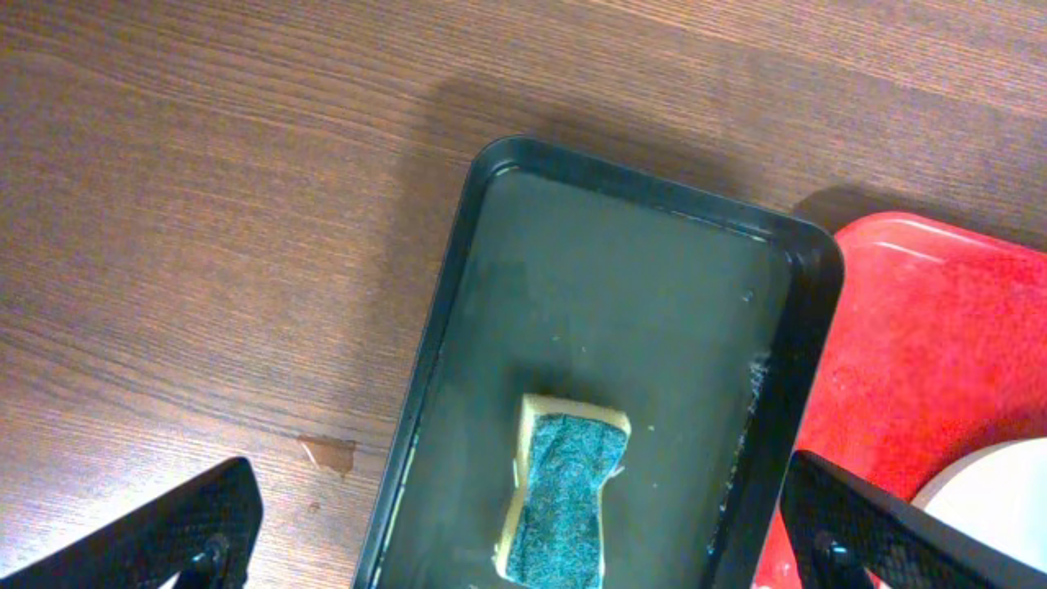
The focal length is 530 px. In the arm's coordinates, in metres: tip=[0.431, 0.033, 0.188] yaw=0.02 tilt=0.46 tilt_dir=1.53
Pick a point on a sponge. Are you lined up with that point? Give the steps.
Sponge: pixel (573, 442)
Going straight down, the gripper lands at: (511, 357)
Error right in the image: about 0.031 m
Error up in the image: about -0.039 m
Image right, in the arm's axes = (cos(yaw), sin(yaw)) = (cos(0.02), sin(0.02)) = (1.000, 0.020)
Image up, in the arm's axes = (-sin(yaw), cos(yaw)) = (-0.020, 1.000)
Move = error right * image right + error up * image up = 0.031 * (1.000, 0.020) + (-0.039) * (-0.020, 1.000) = (0.032, -0.038) m
Goal = tip + move = (0.431, 0.033) + (0.032, -0.038) = (0.463, -0.005) m
Distance to move = sqrt(0.032^2 + (-0.038)^2) = 0.050 m
Lined up (within 0.02 m)? 0.050 >= 0.02, so no
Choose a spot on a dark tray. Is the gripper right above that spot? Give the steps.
Dark tray: pixel (638, 293)
Going straight down, the gripper lands at: (511, 357)
Error right in the image: about 0.070 m
Error up in the image: about 0.037 m
Image right, in the arm's axes = (cos(yaw), sin(yaw)) = (cos(0.02), sin(0.02)) = (1.000, 0.020)
Image up, in the arm's axes = (-sin(yaw), cos(yaw)) = (-0.020, 1.000)
Move = error right * image right + error up * image up = 0.070 * (1.000, 0.020) + 0.037 * (-0.020, 1.000) = (0.069, 0.038) m
Goal = tip + move = (0.431, 0.033) + (0.069, 0.038) = (0.500, 0.071) m
Distance to move = sqrt(0.069^2 + 0.038^2) = 0.079 m
Lined up (within 0.02 m)? 0.079 >= 0.02, so no
